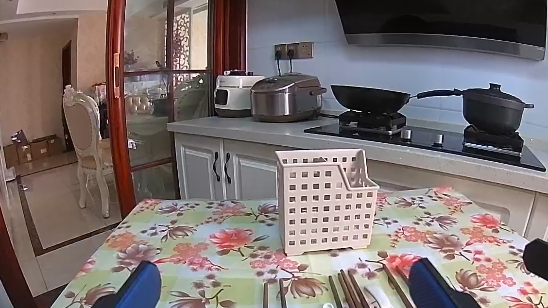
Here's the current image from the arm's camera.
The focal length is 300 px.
**Question:** Is the wok found to the left or right of the flowered cloth at column 209, row 248 in this wrist-cam image?
**Answer:** Right.

**Question:** Is the cream perforated utensil holder at column 326, row 199 too wide for a parallel gripper with a 40 centimeters stroke? Answer yes or no.
**Answer:** No.

**Question:** The flowered cloth at column 209, row 248 doesn't move. Which direction in the frame, up or down, does the cream perforated utensil holder at column 326, row 199 have to travel to reach it?
**Answer:** Down.

